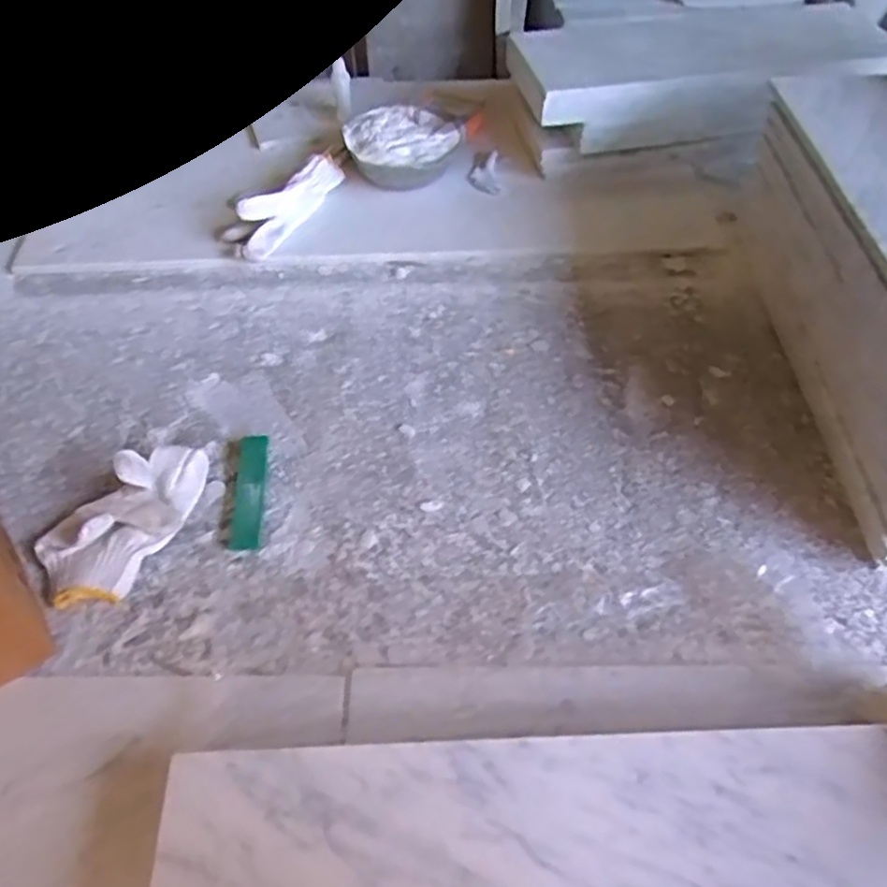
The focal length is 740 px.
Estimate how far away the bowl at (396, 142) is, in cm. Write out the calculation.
Endpoints: (342, 138), (465, 138)
Physical size ≈ 15.6 cm
Size in pixels = 465 - 342 = 123 px
Depth = focal length × physical size / size in pixels = 740 × 15.6 / 123 = 93.9 cm
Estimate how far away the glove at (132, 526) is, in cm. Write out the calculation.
Endpoints: (204, 448), (57, 608)
Physical size ≈ 17.7 cm
Size in pixels = √((204 - 57)² + (608 - 448)²) = 217 px
Depth = focal length × physical size / size in pixels = 740 × 17.7 / 217 = 60.4 cm
